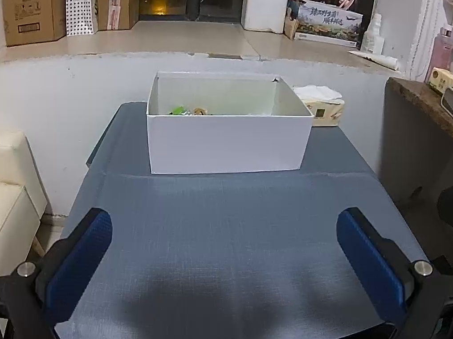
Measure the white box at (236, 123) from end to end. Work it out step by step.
Real size ≈ 28.0 cm
Edges: (147, 123), (312, 123)
Size in the image = 312 - 147 = 165 px
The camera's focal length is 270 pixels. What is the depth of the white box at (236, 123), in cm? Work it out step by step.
Distance from the camera = focal length × real size / size in the image = 270 × 28.0 / 165 = 45.8 cm
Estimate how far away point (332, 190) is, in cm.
48.0
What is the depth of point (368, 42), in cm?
94.5
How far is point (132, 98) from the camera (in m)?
0.742
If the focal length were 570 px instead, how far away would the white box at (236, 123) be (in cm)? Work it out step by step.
Distance from the camera = focal length × real size / size in the image = 570 × 28.0 / 165 = 96.7 cm
